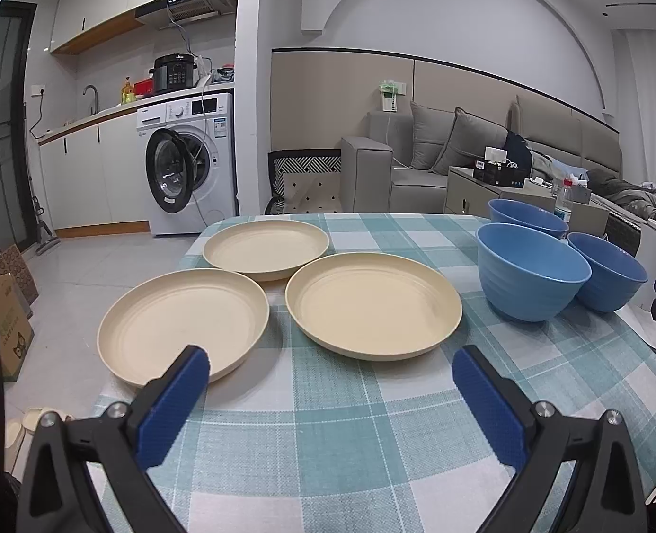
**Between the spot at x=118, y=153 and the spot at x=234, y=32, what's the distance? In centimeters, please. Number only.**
120.3

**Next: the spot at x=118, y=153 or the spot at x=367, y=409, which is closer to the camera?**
spot at x=367, y=409

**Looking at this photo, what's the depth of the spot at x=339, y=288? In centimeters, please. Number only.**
36.1

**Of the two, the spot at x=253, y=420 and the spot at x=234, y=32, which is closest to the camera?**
spot at x=253, y=420

